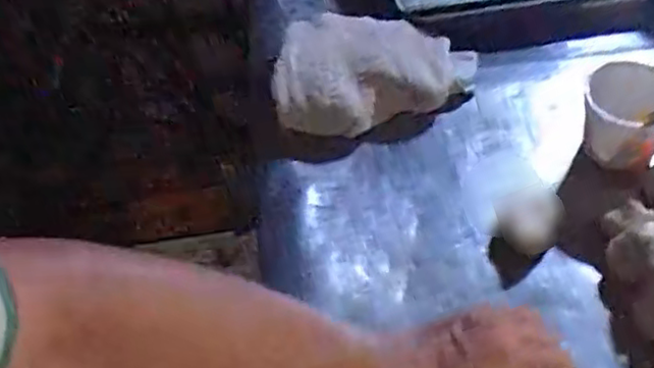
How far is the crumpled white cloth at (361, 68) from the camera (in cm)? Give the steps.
Endpoints: (273, 67), (468, 90)
True span ≈ 21.4 cm
Span in pixels = √((468 − 273)² + (90 − 67)²) = 196 px
Focal length ≈ 700 px
Depth = focal length × true span ÷ span in pixels = 700 × 21.4 ÷ 196 = 76.4 cm
